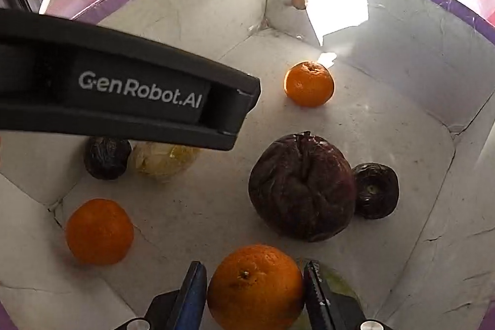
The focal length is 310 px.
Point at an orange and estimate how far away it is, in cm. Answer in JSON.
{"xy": [253, 297], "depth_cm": 9.3}
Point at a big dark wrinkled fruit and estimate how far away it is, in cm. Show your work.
Position in the image: (300, 187)
Edges: (260, 156), (350, 220)
Apparent size = √((350 − 260)² + (220 − 156)²) = 110 px
Real size ≈ 6.3 cm
Depth = focal length × real size / apparent size = 310 × 6.3 / 110 = 17.8 cm
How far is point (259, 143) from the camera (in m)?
0.238
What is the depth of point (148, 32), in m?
0.196
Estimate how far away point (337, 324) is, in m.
0.080
